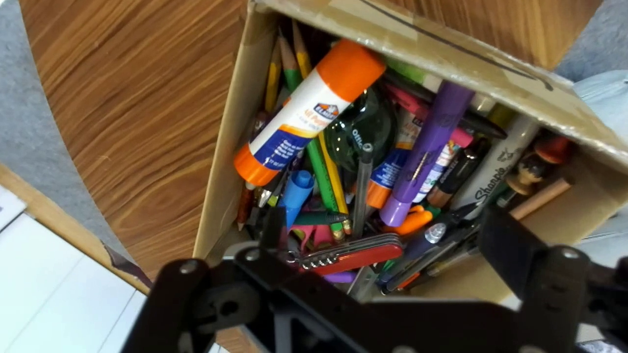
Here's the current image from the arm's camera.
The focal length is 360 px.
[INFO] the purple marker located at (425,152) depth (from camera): 21.8 cm.
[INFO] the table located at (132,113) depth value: 32.6 cm.
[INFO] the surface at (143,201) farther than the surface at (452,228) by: 15.3 cm.
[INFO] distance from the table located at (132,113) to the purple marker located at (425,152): 26.0 cm.
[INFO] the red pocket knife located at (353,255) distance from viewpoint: 27.1 cm.
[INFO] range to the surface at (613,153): 16.0 cm.
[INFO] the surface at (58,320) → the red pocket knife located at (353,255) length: 211.3 cm.
